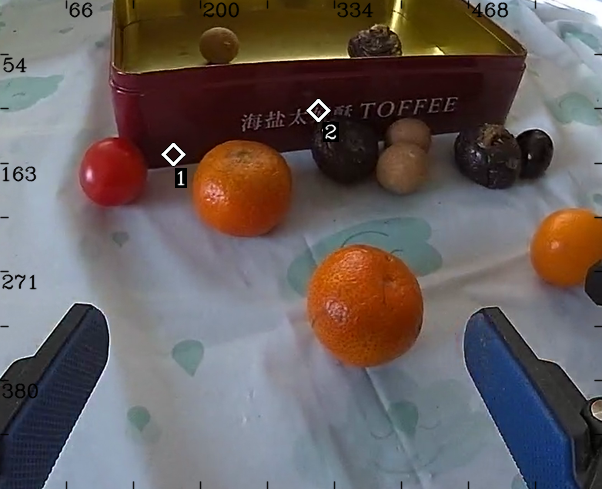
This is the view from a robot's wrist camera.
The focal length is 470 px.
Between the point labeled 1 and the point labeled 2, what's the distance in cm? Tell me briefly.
Somewhere around 7.4 cm.

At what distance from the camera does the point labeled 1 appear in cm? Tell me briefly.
Close to 21.9 cm.

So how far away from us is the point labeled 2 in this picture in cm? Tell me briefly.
The camera is 22.5 cm from the point labeled 2.

